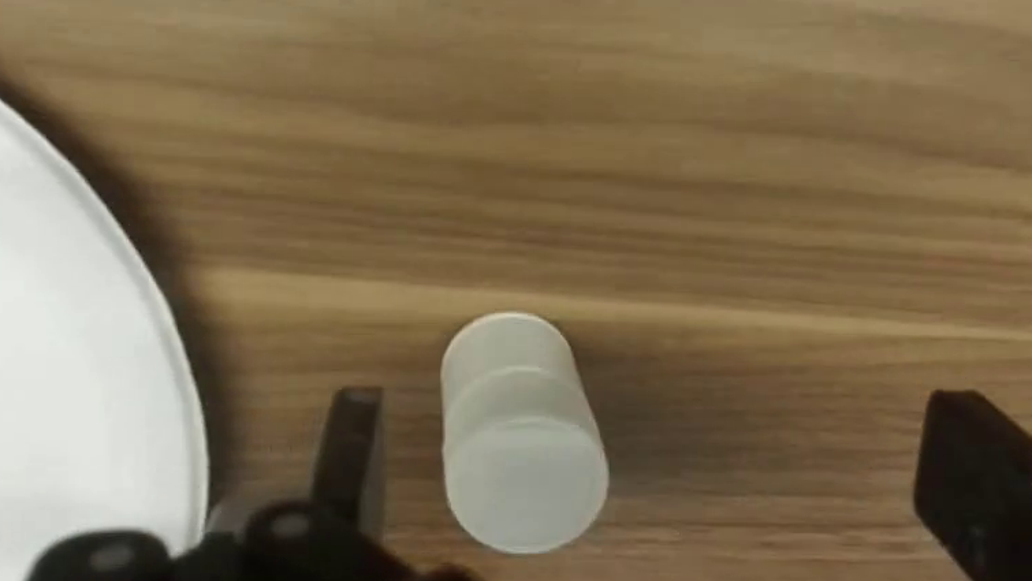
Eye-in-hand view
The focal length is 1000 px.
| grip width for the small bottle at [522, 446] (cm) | 3.1 |
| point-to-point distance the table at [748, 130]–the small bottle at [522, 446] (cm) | 9.1 |
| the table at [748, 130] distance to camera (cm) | 22.7 |
